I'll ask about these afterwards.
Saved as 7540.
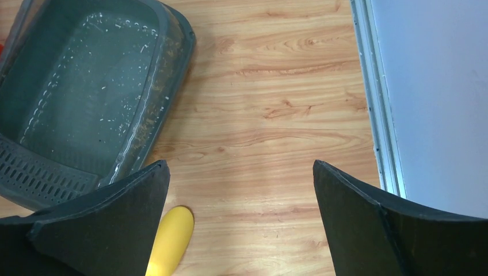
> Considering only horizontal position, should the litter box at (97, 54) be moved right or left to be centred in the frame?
Right.
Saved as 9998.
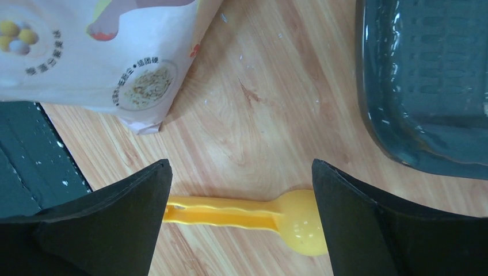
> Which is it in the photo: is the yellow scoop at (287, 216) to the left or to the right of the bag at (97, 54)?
Right.
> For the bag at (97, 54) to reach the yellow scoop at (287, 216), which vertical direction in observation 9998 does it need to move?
Down.
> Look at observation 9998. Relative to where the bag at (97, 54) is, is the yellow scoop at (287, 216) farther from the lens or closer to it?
Farther.
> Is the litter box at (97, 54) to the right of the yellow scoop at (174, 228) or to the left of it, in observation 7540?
Left.
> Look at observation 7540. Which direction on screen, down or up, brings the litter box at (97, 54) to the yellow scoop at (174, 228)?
Down.
